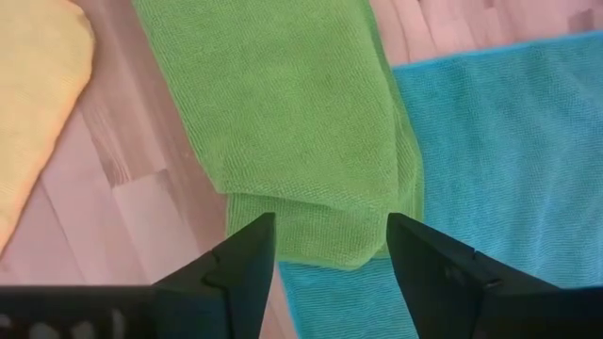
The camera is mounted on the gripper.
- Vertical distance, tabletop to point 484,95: 0.000m
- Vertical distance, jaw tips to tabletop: 0.114m
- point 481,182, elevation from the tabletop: 0.000m
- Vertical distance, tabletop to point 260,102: 0.030m
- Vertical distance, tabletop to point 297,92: 0.027m
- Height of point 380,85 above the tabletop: 0.027m
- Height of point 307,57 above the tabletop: 0.023m
